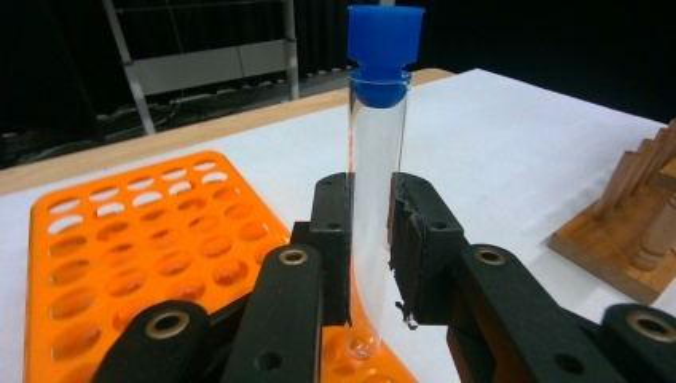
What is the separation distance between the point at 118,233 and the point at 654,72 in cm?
108.8

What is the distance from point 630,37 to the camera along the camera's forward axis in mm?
818

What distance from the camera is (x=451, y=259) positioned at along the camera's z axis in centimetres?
7.5

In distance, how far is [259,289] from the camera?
0.062 metres

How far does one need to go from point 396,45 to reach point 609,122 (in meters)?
0.527

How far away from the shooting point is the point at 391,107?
0.067m

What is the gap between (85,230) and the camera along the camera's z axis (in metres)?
0.200

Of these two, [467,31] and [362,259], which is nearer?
[362,259]

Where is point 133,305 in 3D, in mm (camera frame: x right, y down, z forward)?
(-96, 53, 160)

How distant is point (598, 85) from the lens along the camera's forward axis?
2.947ft

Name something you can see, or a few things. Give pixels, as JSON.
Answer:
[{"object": "clear test tube", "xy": [375, 198]}]

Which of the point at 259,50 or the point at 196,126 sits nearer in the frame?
the point at 196,126

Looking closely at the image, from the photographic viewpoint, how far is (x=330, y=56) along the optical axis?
2446mm

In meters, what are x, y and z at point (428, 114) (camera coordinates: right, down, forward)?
(0.120, -0.104, 0.463)

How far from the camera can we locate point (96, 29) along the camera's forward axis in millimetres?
1669

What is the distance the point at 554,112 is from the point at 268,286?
0.531 metres

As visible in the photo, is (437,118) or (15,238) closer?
(15,238)

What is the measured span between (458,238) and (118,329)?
0.153m
